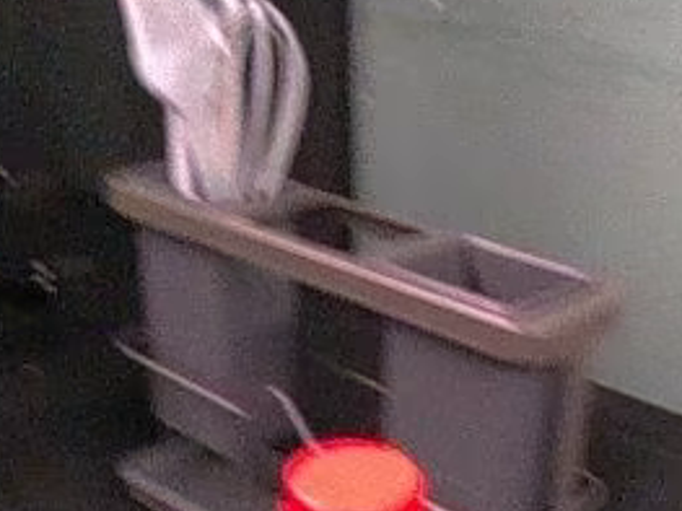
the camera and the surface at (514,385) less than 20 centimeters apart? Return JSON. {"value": false}
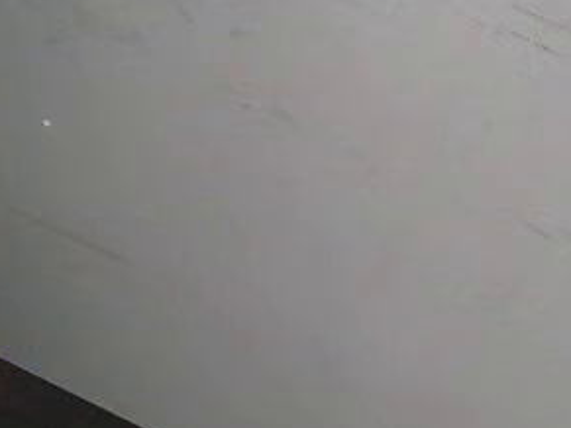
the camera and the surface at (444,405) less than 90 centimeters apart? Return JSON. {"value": true}
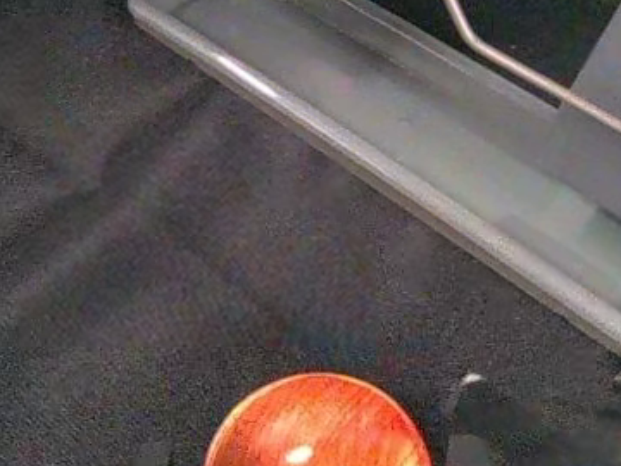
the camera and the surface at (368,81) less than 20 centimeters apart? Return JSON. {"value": false}
